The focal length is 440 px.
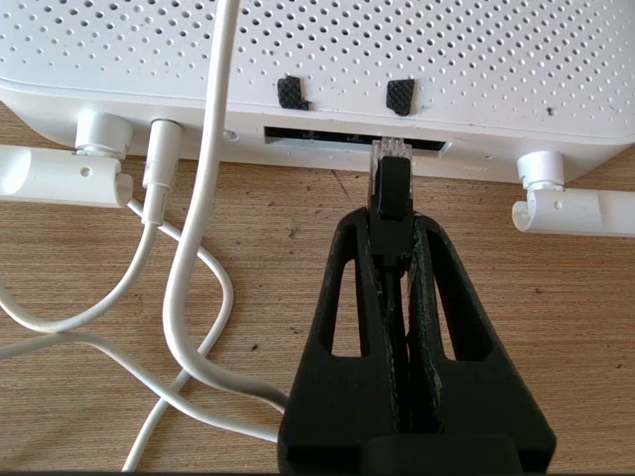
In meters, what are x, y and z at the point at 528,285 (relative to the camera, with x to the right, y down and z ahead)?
(0.078, 0.018, 0.158)

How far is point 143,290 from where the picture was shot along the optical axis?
0.490 ft

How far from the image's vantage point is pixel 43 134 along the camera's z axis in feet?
0.499

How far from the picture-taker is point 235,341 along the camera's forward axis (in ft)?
0.479

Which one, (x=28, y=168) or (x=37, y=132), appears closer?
(x=28, y=168)

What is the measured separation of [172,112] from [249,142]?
0.026 meters

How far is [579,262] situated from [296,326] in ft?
0.362

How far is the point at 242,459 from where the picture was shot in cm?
13.6

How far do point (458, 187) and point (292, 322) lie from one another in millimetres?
81

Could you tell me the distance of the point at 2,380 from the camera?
0.141 metres

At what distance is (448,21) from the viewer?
0.142 meters

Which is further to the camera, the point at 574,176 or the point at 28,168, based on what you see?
the point at 574,176

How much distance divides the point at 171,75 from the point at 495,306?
13.1cm

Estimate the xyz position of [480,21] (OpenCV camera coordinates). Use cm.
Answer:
(5.4, -7.2, 14.2)

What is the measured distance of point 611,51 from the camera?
14.2cm

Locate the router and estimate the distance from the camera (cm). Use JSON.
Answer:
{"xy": [322, 54], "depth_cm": 13.7}

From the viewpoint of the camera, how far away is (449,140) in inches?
5.57
